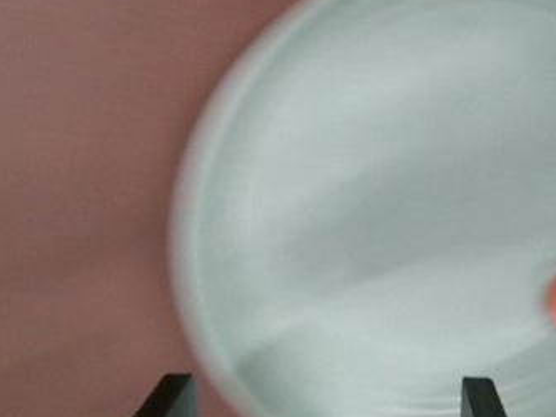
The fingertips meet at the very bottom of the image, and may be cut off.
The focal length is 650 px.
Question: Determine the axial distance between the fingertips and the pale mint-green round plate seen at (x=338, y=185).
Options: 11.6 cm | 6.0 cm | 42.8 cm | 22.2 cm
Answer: 6.0 cm

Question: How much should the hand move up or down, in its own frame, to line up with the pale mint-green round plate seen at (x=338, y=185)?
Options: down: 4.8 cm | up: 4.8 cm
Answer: up: 4.8 cm

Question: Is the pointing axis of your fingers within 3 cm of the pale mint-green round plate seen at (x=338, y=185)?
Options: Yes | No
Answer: No

